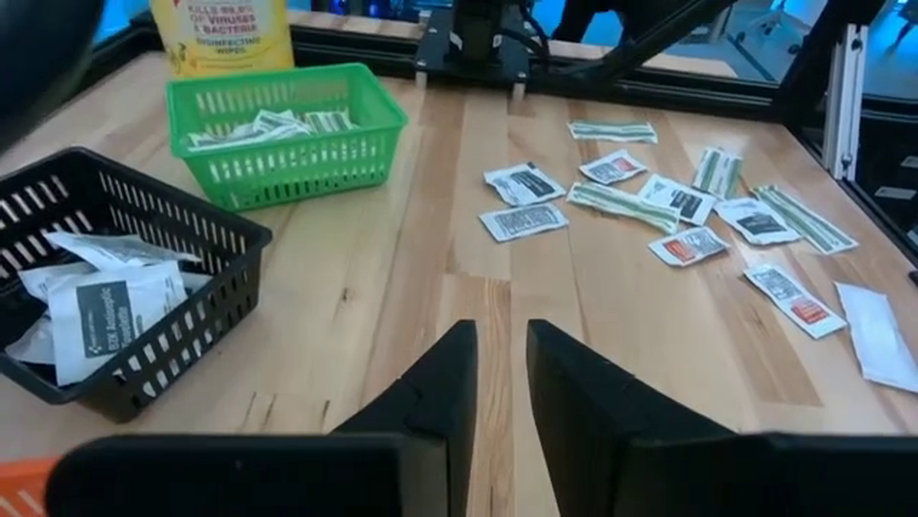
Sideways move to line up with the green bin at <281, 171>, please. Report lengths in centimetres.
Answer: Roughly 14 cm to the left for the green bin at <281, 171>.
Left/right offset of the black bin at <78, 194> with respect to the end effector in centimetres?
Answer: About 25 cm to the left.
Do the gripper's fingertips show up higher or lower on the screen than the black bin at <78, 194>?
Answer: In the camera image, the gripper's fingertips appear lower than the black bin at <78, 194>.
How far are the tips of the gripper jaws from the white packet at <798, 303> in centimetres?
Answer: approx 30 cm
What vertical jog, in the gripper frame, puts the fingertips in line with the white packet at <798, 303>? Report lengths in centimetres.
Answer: The gripper's vertical error to the white packet at <798, 303>, expressed in its own frame, is 8 cm down.
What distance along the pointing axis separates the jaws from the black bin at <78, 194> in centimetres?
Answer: Approximately 19 cm.
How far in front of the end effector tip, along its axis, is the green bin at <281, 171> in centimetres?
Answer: 23 cm from the fingertips.
